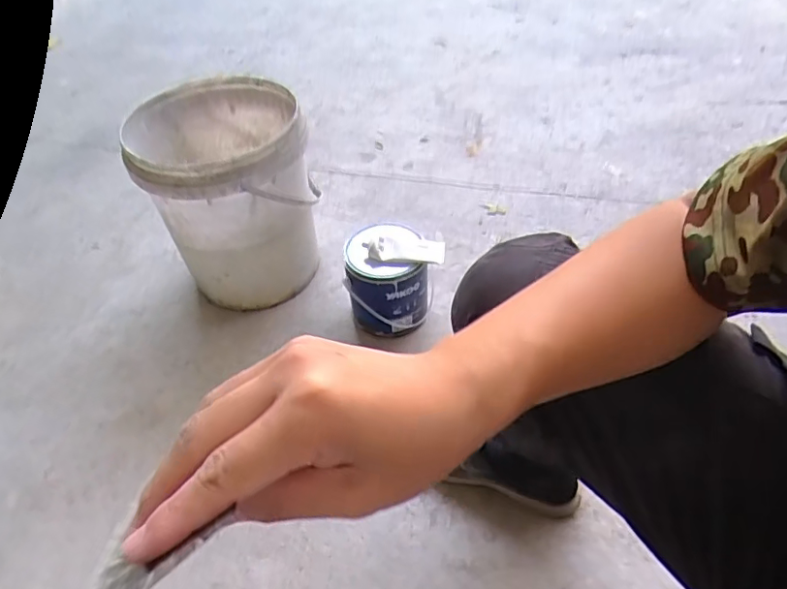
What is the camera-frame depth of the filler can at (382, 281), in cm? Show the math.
Edge pixels: (387, 223), (387, 337)
Physical size across the line of sight ≈ 20.3 cm
Size in the image = 337 - 223 = 114 px
Focal length ≈ 540 px
Depth = focal length × physical size / size in the image = 540 × 20.3 / 114 = 96.2 cm
